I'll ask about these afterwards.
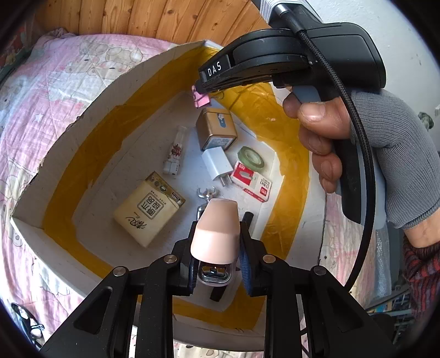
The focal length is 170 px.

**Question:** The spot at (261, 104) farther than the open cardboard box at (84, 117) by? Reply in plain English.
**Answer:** From the camera, the spot at (261, 104) is more distant than the open cardboard box at (84, 117) by 164 mm.

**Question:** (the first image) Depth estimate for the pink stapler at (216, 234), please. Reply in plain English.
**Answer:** Looking through the camera, the pink stapler at (216, 234) is about 76 mm away.

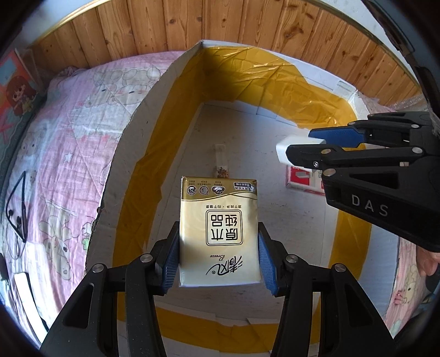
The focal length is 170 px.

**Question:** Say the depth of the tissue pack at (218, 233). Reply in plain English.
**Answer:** The estimated depth of the tissue pack at (218, 233) from the camera is 100 mm.

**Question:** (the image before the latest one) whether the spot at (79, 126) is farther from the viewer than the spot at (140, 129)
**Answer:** nope

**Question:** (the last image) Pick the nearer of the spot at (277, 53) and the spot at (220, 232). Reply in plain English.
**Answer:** Between the spot at (277, 53) and the spot at (220, 232), the one closer to the camera is the spot at (220, 232).

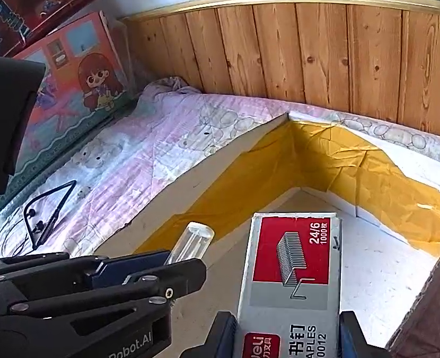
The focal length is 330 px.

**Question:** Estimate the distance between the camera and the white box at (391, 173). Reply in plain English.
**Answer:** The z-distance from the camera to the white box at (391, 173) is 285 mm.

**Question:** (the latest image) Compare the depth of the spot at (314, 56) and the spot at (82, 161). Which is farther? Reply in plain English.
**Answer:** Between the spot at (82, 161) and the spot at (314, 56), the one that lies farther from the camera is the spot at (82, 161).

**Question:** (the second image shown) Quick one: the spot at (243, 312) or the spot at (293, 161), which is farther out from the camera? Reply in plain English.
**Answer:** Seen from the camera, of the spot at (293, 161) and the spot at (243, 312) the further one is the spot at (243, 312).

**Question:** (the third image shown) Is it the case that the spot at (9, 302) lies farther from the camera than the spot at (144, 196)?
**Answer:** nope

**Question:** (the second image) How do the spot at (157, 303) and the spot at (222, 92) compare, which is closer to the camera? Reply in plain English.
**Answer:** When the spot at (157, 303) and the spot at (222, 92) are compared by distance to the camera, the closer is the spot at (157, 303).

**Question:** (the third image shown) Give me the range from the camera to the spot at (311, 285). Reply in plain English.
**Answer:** The camera is separated from the spot at (311, 285) by 109 mm.

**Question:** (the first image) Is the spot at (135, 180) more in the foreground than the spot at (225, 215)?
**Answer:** nope

